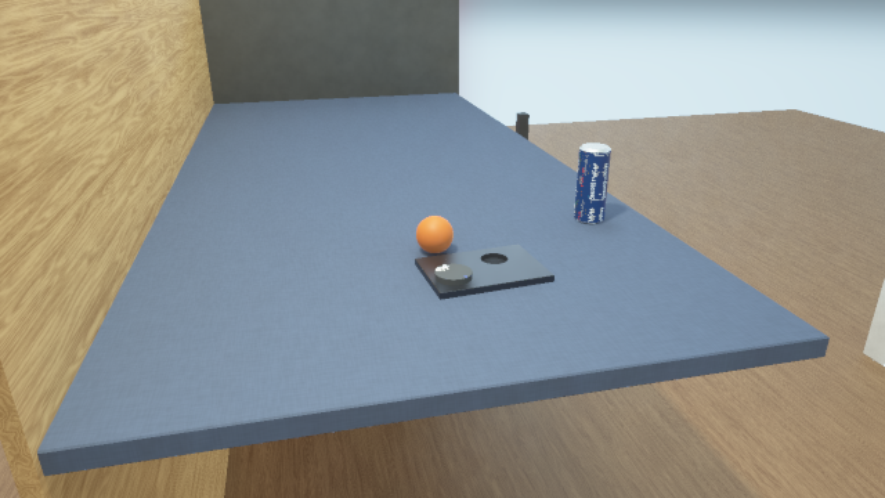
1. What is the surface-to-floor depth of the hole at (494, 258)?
approximately 0.8cm
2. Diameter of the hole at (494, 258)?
approximately 4.1cm
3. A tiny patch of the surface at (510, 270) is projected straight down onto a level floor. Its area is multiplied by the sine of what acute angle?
approximately 88 degrees
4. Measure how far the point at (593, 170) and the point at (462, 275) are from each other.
approximately 34.3cm
